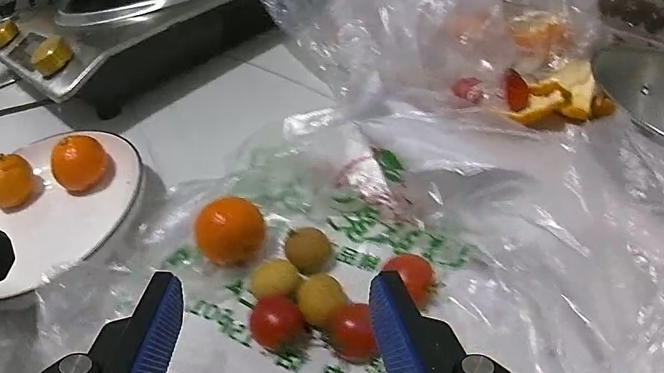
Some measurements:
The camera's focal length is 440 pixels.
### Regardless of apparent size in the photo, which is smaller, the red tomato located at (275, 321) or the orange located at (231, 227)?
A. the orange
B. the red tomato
B.

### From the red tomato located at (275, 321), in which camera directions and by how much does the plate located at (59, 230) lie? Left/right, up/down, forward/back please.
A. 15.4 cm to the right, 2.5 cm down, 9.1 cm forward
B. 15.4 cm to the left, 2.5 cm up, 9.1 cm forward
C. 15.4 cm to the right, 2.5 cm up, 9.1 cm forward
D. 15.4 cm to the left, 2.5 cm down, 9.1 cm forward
B.

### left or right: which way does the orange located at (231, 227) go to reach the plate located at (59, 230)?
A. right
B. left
B.

